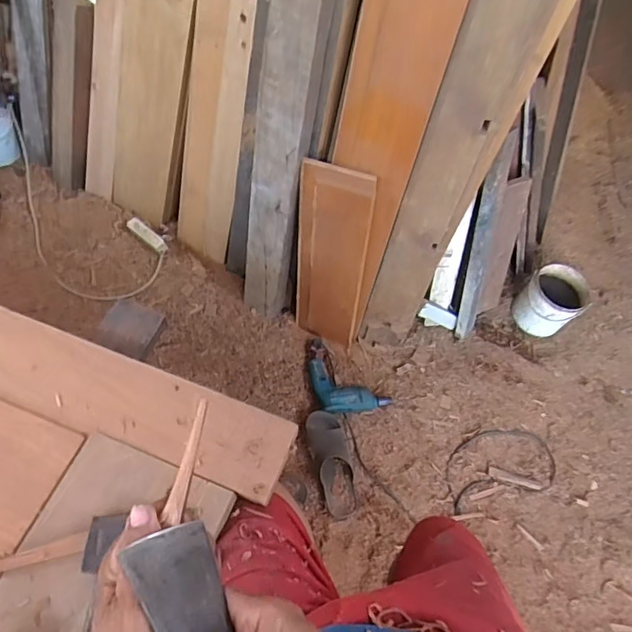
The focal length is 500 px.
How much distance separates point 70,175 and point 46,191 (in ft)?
0.316

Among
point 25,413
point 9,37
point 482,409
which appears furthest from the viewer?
point 9,37

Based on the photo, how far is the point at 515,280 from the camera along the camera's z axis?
1.704 meters

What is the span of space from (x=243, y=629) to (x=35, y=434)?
1.589 ft

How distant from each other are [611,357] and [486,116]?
1.114 m

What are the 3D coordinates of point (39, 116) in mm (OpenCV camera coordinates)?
(-965, -695, 1741)

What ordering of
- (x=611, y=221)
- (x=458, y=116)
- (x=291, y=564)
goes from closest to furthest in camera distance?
(x=291, y=564) → (x=458, y=116) → (x=611, y=221)

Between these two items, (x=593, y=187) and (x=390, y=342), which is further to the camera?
(x=593, y=187)

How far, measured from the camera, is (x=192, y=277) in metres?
1.626

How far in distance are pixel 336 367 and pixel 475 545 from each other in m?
0.827

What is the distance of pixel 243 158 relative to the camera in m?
1.330

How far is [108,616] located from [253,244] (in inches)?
45.90

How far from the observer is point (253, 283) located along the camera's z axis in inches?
58.72

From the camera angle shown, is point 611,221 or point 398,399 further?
point 611,221

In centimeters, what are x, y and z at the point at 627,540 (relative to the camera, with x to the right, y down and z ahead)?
(85.3, 61.6, 136.8)

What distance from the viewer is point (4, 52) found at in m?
1.708

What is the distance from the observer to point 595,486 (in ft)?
4.748

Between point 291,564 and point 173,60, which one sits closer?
point 291,564

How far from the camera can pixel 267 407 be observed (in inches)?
56.84

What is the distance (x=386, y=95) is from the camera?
38.41 inches

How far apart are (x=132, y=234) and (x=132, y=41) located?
1.942ft

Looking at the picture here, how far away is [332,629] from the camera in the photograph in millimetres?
511

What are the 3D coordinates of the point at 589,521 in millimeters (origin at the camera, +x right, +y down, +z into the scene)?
(762, 573, 1392)
